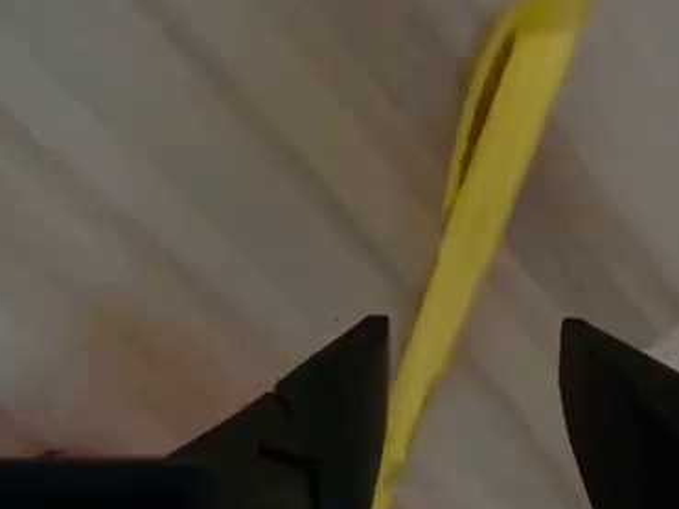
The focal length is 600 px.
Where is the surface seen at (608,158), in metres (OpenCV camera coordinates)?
(0.060, -0.022, 0.127)

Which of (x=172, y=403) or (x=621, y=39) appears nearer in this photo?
(x=621, y=39)

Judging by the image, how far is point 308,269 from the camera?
0.14 m

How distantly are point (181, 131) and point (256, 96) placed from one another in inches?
0.67

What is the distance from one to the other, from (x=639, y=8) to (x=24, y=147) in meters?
0.13

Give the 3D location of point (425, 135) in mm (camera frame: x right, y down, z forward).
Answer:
(19, -26, 126)

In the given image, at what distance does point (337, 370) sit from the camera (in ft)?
0.27

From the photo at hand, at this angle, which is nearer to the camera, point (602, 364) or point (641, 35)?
point (602, 364)

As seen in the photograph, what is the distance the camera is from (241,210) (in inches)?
5.21

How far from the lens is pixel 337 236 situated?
0.13 m

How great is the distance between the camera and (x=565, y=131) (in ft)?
0.41

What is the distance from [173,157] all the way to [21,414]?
0.238ft

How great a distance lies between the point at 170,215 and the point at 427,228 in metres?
0.06

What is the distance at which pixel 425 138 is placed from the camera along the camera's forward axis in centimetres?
12.6

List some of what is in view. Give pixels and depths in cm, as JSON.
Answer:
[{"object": "yellow pen", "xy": [486, 204], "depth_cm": 12.5}, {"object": "tabletop", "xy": [115, 186], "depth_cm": 13.1}]

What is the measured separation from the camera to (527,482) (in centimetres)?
15.7

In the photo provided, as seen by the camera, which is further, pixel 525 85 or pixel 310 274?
pixel 310 274

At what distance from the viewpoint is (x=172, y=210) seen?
0.13 metres
